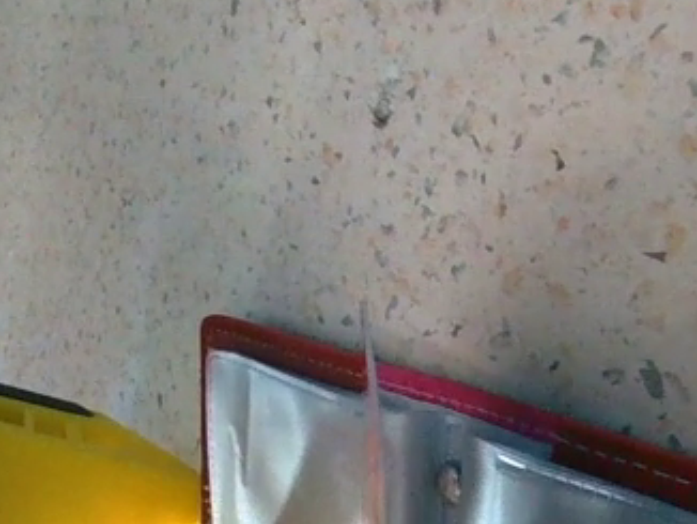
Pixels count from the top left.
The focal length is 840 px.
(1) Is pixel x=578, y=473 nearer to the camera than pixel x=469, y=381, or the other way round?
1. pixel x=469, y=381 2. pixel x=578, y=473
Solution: 2.
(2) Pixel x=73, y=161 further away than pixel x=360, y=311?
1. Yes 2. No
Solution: 1.
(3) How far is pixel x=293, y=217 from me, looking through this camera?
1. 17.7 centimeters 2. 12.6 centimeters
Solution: 1.
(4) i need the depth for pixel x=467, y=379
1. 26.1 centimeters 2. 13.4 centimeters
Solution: 2.
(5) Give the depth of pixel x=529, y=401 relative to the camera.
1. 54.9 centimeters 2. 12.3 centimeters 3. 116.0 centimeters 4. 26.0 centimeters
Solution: 2.
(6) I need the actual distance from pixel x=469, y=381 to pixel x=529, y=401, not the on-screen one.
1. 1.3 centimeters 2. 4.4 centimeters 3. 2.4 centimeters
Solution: 1.
